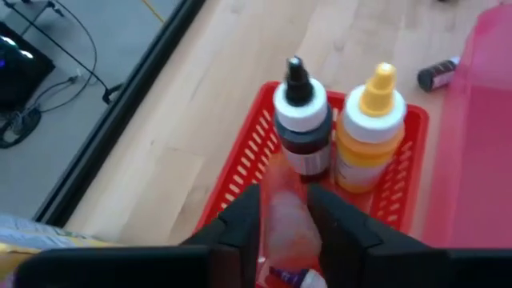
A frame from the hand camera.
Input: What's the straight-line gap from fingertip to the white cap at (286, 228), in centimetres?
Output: 2.2 cm
